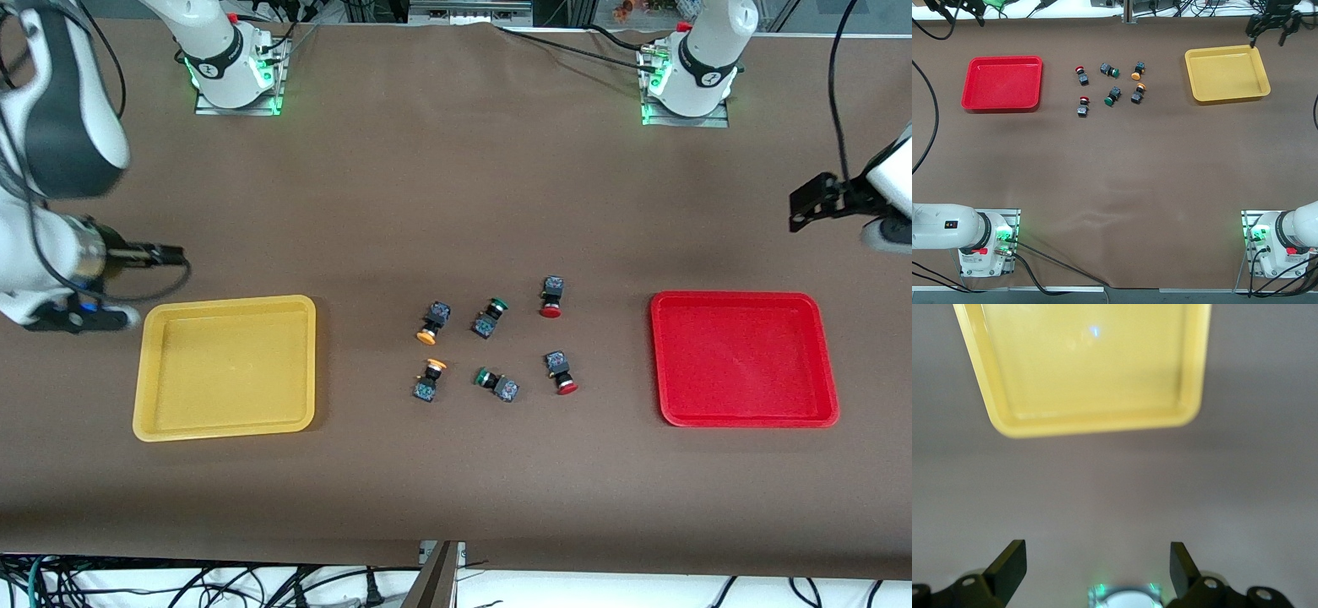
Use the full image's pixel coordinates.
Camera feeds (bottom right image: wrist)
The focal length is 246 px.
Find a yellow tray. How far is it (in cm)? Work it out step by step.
Position in the image: (1083, 367)
Edge pixels: (974, 371), (1204, 371)
Size in pixels = 1204 - 974 = 230 px
Physical size ≈ 33.5 cm
Depth = focal length × physical size / size in pixels = 246 × 33.5 / 230 = 35.8 cm
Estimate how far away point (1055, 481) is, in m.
0.472
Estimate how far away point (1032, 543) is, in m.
0.545
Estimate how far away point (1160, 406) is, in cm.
41.8
